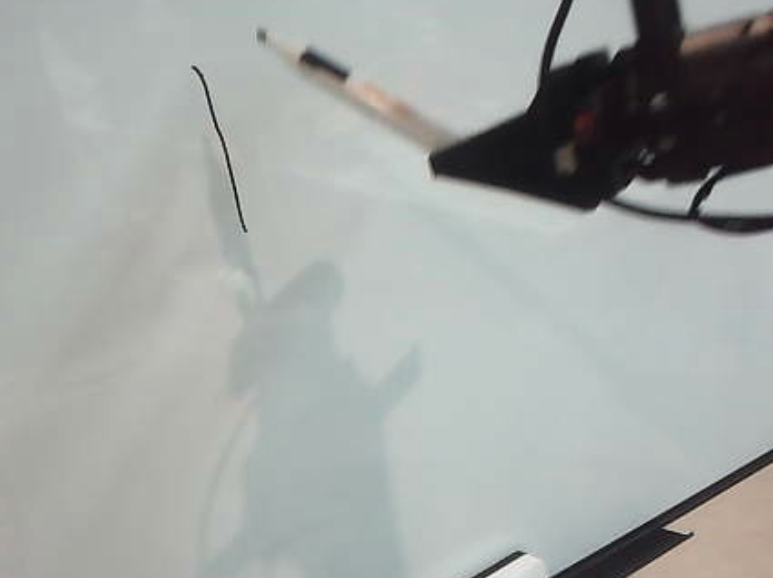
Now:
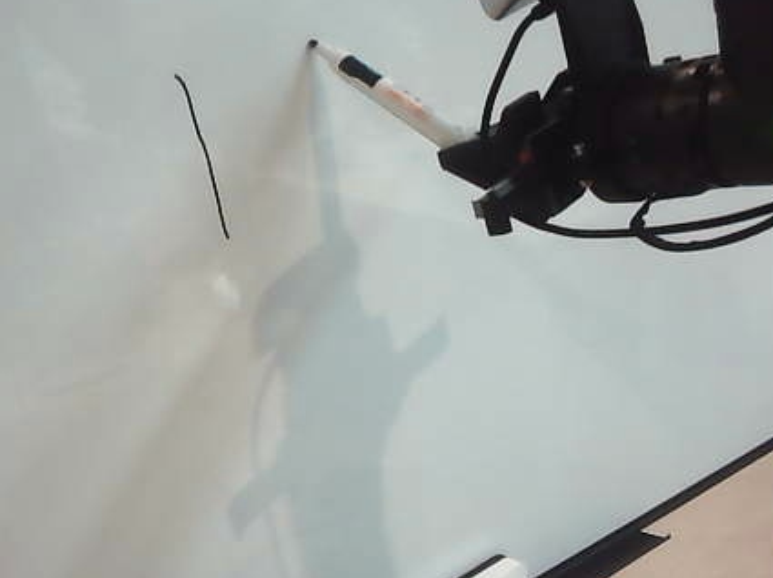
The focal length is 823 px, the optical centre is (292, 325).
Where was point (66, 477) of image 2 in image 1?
[81, 472]
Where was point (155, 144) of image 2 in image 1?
[170, 138]
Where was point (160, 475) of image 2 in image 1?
[175, 471]
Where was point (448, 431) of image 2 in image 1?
[465, 428]
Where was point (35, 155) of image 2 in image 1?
[49, 149]
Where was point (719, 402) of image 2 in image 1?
[742, 399]
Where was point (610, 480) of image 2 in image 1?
[630, 478]
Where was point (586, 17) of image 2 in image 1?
moved
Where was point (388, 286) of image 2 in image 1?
[405, 281]
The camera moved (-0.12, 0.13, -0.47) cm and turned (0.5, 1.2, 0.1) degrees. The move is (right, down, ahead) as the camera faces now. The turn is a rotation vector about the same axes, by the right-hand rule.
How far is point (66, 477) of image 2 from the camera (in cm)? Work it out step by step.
Match in image 1: (81, 472)
Lens distortion: small
With the camera's turn undone = (81, 472) rotated by (-0.5, -1.2, -0.1) degrees = (62, 481)
Disparity in x = 62 - 66 = -4 px, too small to triangulate
Estimated depth ≈ 51.6 cm
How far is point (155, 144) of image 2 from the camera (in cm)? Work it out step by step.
Match in image 1: (170, 138)
Lens distortion: small
With the camera's turn undone = (170, 138) rotated by (-0.5, -1.2, -0.1) degrees = (152, 145)
Disparity in x = 152 - 155 = -3 px, too small to triangulate
Estimated depth ≈ 49.0 cm
